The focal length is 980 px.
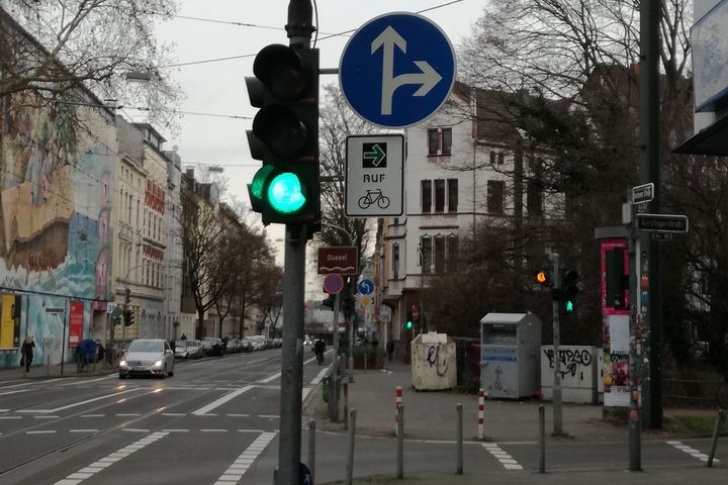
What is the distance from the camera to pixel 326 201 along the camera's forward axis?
180 ft

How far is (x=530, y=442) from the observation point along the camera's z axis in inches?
680

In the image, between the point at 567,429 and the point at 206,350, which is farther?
the point at 206,350

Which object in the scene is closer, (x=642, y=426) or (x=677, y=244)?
(x=642, y=426)

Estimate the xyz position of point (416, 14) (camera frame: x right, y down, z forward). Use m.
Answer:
(0.37, -1.62, 6.98)

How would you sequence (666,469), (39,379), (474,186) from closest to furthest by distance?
(666,469)
(39,379)
(474,186)

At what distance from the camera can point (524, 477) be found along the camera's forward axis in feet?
39.7

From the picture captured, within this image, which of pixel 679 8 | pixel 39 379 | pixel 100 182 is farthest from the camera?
pixel 100 182

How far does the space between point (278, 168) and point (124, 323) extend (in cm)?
5012

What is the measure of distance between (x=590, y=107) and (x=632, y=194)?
642 inches

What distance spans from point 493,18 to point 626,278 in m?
19.9

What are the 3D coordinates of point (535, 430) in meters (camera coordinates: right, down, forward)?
(3.31, 3.64, 18.94)

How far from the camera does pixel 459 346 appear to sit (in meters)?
32.1

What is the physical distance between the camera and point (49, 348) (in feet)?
161

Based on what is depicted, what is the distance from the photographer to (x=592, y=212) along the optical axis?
88.7ft

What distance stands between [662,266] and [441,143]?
3745 cm

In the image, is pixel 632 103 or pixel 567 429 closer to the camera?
pixel 567 429

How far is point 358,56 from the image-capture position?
694 cm

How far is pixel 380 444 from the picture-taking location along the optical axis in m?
16.7

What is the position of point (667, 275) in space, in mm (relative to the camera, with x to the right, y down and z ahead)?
(7358, 796, 23734)

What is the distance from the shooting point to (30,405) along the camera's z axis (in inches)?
930

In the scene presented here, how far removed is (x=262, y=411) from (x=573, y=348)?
8256 millimetres

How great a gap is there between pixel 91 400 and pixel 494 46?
17.4 m
